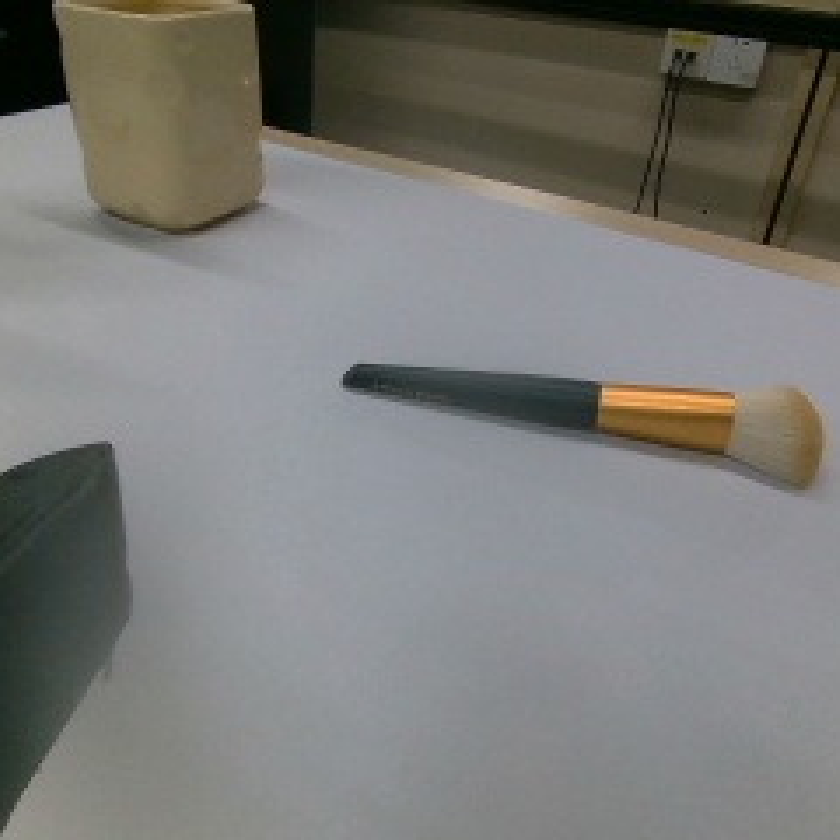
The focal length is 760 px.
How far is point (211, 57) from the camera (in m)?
0.383
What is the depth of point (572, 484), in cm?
25.5
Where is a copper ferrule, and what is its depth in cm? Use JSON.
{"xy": [659, 414], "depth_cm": 27.0}
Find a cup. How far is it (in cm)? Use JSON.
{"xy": [155, 54], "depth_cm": 36.2}
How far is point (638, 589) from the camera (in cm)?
21.8
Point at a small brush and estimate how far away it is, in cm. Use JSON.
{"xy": [757, 428], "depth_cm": 25.9}
